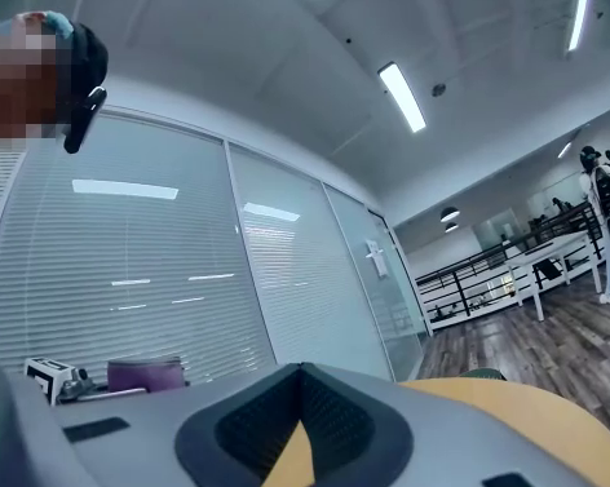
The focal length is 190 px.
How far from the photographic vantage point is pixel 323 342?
1055mm

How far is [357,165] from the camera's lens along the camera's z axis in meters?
3.879

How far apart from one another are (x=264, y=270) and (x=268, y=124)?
1664mm

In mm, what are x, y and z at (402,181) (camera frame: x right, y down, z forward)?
(1886, -1245, 3570)

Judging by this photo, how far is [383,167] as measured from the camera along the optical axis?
12.566 ft

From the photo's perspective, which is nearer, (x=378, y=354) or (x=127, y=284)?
(x=127, y=284)

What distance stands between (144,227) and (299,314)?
861 millimetres

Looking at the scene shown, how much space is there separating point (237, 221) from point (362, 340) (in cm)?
121.3

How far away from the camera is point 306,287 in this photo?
3.878 ft

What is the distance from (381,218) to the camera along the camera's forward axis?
358.4 cm

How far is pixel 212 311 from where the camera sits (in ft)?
2.375

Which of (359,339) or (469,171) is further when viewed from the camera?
(469,171)

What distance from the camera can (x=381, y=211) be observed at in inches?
146.51

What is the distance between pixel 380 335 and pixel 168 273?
165.6 cm

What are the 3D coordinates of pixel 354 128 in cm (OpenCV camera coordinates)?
(82.9, -196.3, 308.8)

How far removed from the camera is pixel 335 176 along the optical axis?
8.270ft

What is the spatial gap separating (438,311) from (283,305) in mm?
3492

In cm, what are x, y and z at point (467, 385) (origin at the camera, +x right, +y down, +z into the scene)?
(47.8, 39.6, 37.8)

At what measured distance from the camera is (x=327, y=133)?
3.060 m

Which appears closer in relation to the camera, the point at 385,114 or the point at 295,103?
the point at 295,103

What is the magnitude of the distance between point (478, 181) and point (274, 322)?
12.758ft

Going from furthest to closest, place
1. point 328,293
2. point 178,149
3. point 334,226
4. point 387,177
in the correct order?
point 387,177 → point 334,226 → point 328,293 → point 178,149

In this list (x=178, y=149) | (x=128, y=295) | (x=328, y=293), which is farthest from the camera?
(x=328, y=293)
